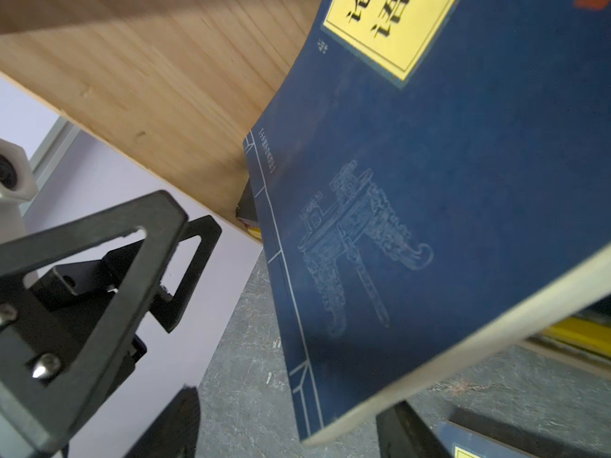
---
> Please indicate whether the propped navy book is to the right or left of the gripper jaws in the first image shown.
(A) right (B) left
A
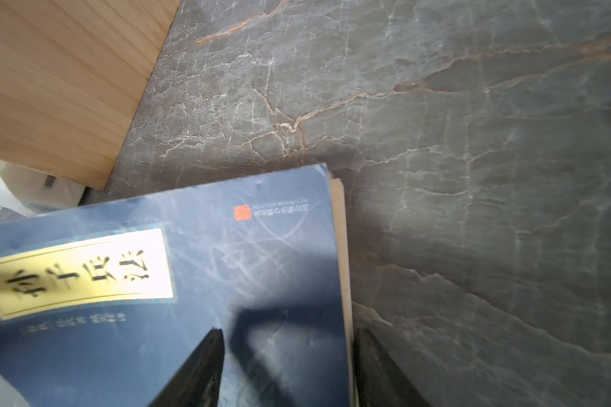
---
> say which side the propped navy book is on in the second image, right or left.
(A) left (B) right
A
